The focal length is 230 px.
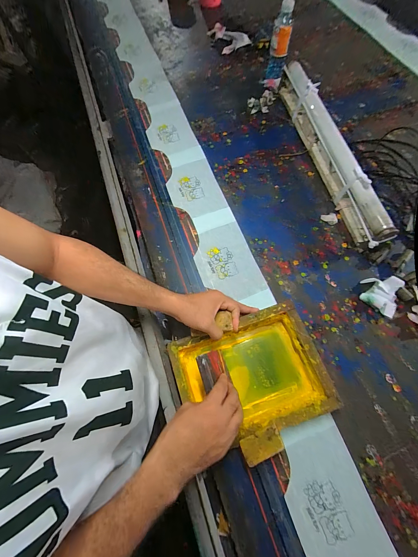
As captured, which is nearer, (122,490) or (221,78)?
(122,490)

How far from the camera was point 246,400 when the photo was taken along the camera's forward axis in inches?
17.75

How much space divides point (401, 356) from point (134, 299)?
21.41 inches

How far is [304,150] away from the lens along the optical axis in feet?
2.208

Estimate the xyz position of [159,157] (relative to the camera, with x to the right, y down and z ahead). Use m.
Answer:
(-0.148, -0.361, 0.686)

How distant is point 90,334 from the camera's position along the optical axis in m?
0.321

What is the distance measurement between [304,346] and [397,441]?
231mm

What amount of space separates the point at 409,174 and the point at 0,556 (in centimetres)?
91.1

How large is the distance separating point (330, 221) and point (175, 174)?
1.435ft

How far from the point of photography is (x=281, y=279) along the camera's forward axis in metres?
0.533

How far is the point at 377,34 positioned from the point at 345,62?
0.274 meters

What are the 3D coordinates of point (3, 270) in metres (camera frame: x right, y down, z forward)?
(-0.189, -0.008, 0.211)

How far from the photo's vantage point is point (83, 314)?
31.5cm

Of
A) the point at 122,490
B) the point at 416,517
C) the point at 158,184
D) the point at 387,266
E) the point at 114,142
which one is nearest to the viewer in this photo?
the point at 122,490

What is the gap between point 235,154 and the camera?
674 mm

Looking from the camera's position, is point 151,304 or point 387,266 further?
point 387,266

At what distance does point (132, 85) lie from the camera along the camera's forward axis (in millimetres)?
856

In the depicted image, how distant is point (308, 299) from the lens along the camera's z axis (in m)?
0.515

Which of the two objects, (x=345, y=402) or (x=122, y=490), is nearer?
(x=122, y=490)

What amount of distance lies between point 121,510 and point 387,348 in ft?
1.735

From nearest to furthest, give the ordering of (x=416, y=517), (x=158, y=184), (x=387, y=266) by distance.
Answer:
(x=416, y=517) → (x=387, y=266) → (x=158, y=184)

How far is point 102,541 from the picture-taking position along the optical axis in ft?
0.843

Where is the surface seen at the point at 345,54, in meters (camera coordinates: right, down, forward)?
(0.547, -0.895, 0.917)
